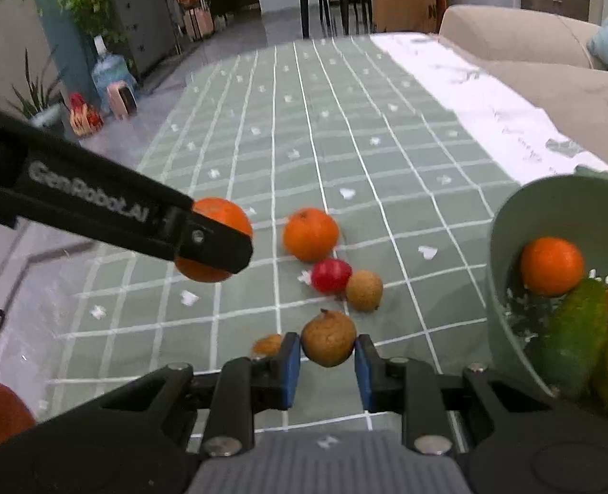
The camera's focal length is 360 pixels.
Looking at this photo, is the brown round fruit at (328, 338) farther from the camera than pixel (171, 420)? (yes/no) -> Yes.
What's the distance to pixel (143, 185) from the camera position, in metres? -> 0.082 m.
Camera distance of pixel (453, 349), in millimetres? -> That's 207 mm.
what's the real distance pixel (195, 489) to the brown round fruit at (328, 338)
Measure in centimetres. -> My estimate is 8.8 cm.
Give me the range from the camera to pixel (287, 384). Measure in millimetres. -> Close to 91 mm.
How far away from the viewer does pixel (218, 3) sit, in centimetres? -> The camera is 415.5 cm from pixel (218, 3).
